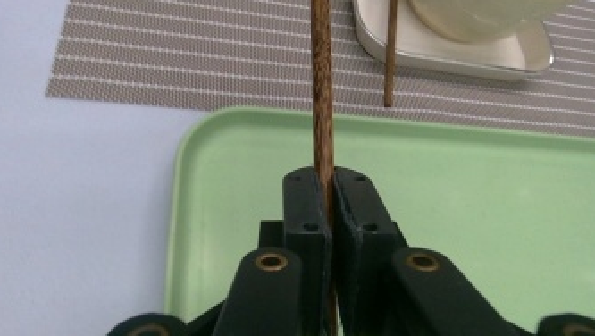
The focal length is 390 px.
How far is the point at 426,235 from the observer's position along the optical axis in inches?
8.22

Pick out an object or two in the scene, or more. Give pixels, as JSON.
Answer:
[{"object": "chopstick", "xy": [320, 90]}]

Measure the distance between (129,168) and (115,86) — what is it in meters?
0.048

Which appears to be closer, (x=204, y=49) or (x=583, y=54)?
(x=204, y=49)

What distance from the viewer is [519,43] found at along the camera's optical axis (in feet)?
0.995

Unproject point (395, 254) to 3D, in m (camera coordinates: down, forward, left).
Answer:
(0.016, 0.073, -0.018)

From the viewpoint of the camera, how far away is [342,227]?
84 millimetres

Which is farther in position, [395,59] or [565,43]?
[565,43]

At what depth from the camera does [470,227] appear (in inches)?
8.59

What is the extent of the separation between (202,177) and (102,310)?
7.2cm

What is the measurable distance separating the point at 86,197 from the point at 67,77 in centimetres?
6.8

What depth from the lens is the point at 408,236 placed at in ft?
0.674

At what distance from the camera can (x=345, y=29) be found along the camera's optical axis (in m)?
0.264

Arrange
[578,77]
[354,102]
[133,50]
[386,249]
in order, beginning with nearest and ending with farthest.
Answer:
[386,249] < [133,50] < [354,102] < [578,77]

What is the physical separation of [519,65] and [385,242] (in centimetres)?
27.7

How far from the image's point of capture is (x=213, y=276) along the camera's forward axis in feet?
0.560

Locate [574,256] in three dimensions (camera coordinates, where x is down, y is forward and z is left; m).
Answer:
(0.052, 0.229, -0.162)

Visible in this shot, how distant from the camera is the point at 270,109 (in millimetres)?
206
